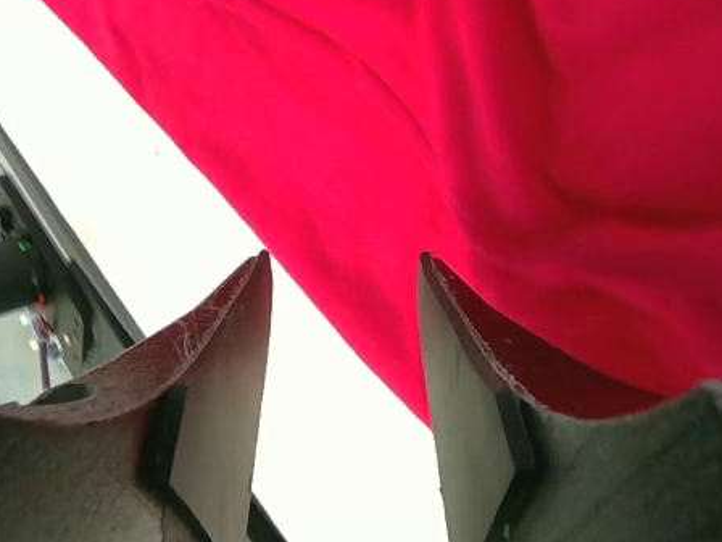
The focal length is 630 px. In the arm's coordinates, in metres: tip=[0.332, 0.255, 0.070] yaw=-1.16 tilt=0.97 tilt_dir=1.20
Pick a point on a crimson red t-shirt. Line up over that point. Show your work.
Crimson red t-shirt: at (542, 44)
Going straight down, the gripper lands at: (468, 226)
Error right in the picture ≈ 0.017 m
Error up in the picture ≈ 0.052 m
Picture right, in the arm's axes = (cos(yaw), sin(yaw)) = (cos(-1.16), sin(-1.16)) = (0.399, -0.917)
Picture up, in the arm's axes = (-sin(yaw), cos(yaw)) = (0.917, 0.399)
Move = error right * picture right + error up * picture up = 0.017 * (0.399, -0.917) + 0.052 * (0.917, 0.399) = (0.054, 0.005) m
New position = tip + move = (0.332, 0.255) + (0.054, 0.005) = (0.386, 0.260) m
Distance to move = sqrt(0.054^2 + 0.005^2) = 0.054 m
Already lined up (within 0.02 m)? 0.054 >= 0.02, so no
